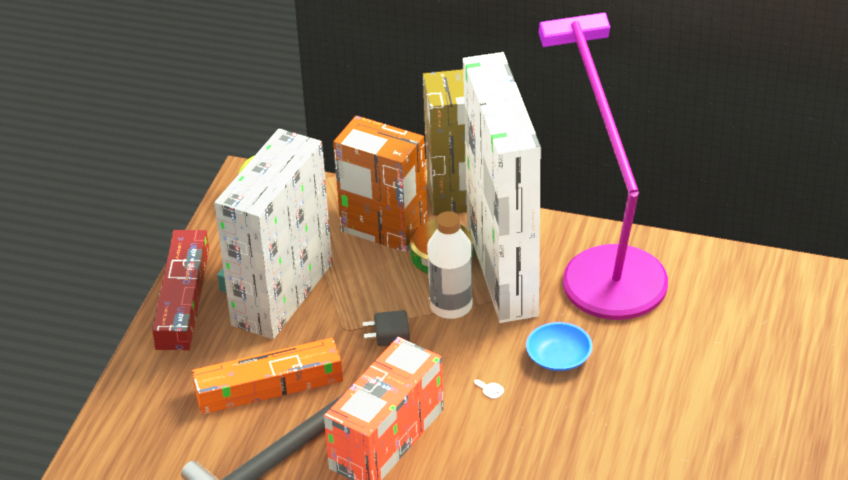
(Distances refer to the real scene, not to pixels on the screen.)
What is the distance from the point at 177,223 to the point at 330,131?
619 mm

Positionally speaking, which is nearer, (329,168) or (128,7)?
(329,168)

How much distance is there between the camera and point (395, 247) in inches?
107.28

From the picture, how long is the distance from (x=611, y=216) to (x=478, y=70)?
0.719 m

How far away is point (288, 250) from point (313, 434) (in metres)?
0.255

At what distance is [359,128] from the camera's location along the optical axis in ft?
8.763

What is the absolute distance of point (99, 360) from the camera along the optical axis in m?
3.506

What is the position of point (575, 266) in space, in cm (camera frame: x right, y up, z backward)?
(20.2, -3.5, -266.5)

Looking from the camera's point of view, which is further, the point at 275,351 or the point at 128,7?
the point at 128,7

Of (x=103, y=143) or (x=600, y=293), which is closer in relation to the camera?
(x=600, y=293)

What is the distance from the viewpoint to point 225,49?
164.60 inches

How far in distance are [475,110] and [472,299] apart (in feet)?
0.882

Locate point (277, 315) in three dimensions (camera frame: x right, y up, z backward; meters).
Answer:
(-0.191, -0.098, -2.594)

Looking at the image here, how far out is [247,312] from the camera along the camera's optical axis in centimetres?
259.2

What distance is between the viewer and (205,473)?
7.879 ft

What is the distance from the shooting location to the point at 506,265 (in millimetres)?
2547

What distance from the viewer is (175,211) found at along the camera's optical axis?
379.8 centimetres
